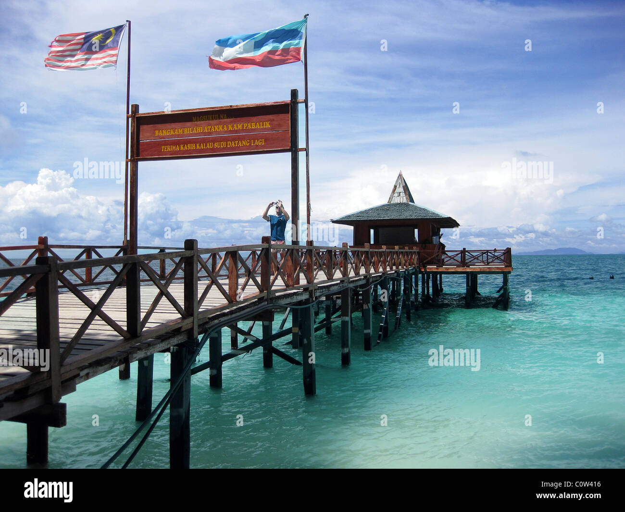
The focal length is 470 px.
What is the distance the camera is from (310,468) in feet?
24.3

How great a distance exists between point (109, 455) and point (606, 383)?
39.2 ft

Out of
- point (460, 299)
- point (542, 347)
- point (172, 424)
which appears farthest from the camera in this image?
point (460, 299)

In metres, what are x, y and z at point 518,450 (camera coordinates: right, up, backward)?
(3.59, -3.39, -8.17)

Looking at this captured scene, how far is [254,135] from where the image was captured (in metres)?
10.6

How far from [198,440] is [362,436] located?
296 cm

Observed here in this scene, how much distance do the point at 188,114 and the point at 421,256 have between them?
17.9 meters

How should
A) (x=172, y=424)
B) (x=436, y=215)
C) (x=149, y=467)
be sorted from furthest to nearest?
(x=436, y=215) > (x=149, y=467) > (x=172, y=424)

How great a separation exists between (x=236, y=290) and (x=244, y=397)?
4.28m

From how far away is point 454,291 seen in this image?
4069 centimetres

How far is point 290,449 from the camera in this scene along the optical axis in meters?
8.05

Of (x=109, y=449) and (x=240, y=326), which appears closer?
(x=109, y=449)

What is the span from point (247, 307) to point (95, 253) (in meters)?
5.55

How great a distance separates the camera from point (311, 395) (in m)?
10.6

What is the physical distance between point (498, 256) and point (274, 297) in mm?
19106

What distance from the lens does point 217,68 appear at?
1178 cm

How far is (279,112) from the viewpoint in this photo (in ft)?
34.2

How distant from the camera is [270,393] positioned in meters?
11.0

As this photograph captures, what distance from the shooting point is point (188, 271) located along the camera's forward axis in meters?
6.07

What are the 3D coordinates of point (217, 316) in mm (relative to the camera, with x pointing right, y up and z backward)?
(-1415, -896, -6988)

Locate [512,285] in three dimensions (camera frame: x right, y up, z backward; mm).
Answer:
(22358, -3328, -52344)

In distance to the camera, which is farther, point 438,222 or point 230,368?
point 438,222

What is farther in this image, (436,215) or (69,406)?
(436,215)
